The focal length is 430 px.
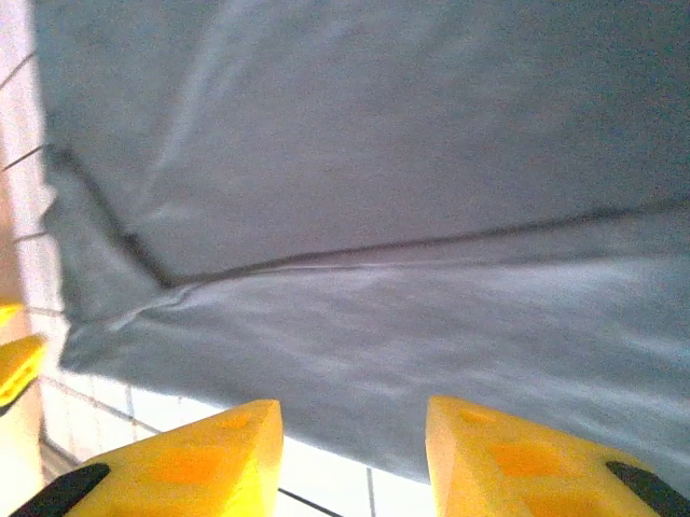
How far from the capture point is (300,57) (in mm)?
225

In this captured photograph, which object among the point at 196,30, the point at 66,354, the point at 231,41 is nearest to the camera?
the point at 231,41

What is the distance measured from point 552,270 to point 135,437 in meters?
0.431

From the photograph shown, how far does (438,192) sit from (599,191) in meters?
0.062

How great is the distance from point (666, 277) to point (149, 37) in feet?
1.162

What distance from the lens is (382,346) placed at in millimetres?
215

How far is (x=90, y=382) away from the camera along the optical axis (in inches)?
19.31

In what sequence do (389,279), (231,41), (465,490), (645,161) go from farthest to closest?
1. (231,41)
2. (389,279)
3. (645,161)
4. (465,490)

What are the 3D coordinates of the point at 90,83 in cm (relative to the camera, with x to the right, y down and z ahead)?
(-23.5, -16.6, 39.0)

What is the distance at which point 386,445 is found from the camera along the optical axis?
8.73 inches

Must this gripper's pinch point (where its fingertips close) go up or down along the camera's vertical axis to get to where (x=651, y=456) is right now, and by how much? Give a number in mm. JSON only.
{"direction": "down", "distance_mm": 33}

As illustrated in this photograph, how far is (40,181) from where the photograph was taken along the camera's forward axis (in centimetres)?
50.9

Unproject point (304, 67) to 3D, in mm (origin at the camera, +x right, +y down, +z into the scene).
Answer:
(-21, -103, 224)

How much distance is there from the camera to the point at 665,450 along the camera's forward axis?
0.144 meters

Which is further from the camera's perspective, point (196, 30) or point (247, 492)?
point (196, 30)

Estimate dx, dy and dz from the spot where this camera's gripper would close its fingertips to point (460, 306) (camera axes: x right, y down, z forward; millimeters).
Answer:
(49, -16, 92)

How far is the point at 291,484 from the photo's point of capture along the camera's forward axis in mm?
276

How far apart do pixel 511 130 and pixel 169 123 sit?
250mm

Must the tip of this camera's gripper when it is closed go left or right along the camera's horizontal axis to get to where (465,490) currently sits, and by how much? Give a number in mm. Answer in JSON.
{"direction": "right", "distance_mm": 17}

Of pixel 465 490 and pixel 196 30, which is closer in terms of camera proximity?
pixel 465 490

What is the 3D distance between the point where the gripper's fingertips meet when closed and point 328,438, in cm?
17.1

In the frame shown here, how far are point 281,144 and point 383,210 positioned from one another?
7.8cm

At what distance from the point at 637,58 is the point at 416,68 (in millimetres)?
82

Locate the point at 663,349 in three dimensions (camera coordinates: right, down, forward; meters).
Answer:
(0.106, 0.029, 0.141)

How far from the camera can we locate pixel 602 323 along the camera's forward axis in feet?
0.497

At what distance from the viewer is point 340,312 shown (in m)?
0.230
